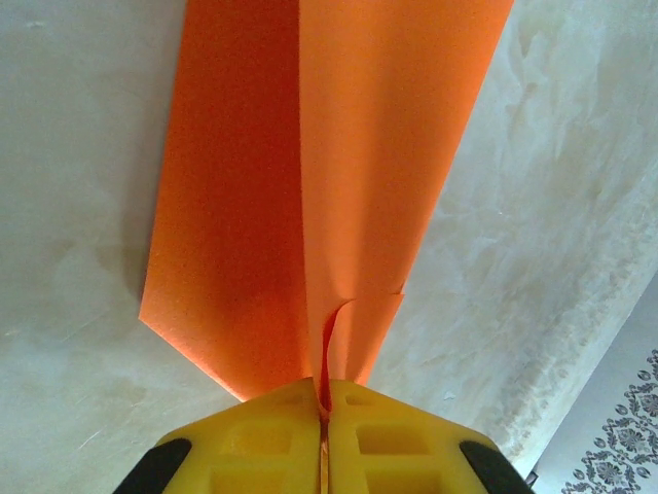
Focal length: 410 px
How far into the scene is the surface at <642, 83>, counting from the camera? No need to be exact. 22 cm
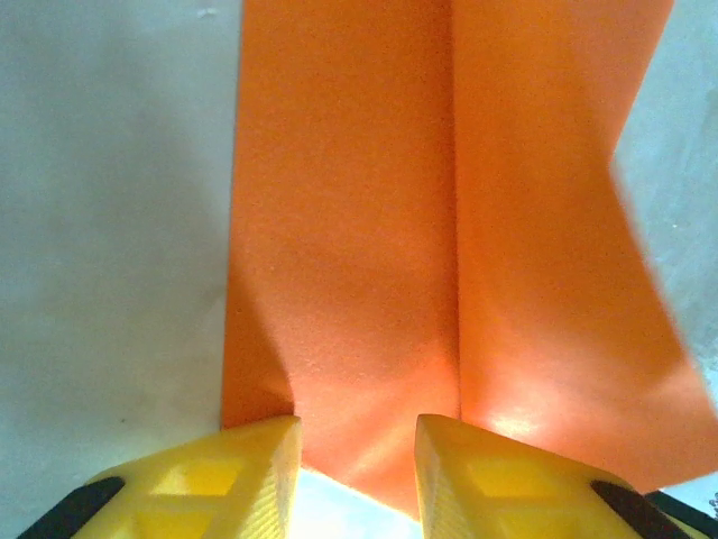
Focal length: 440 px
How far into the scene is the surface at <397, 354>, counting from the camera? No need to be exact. 10 cm
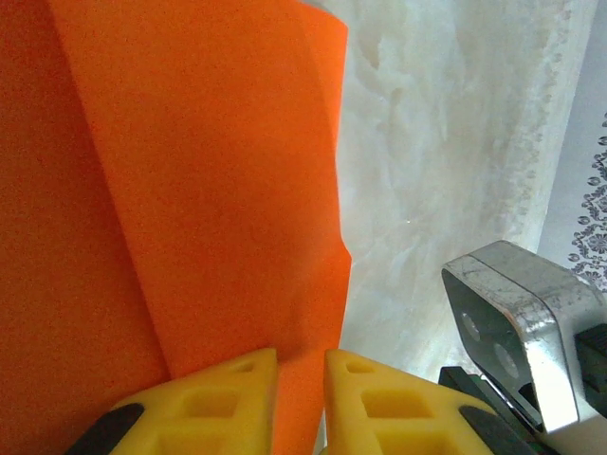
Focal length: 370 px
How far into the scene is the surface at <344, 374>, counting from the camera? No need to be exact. 7 cm
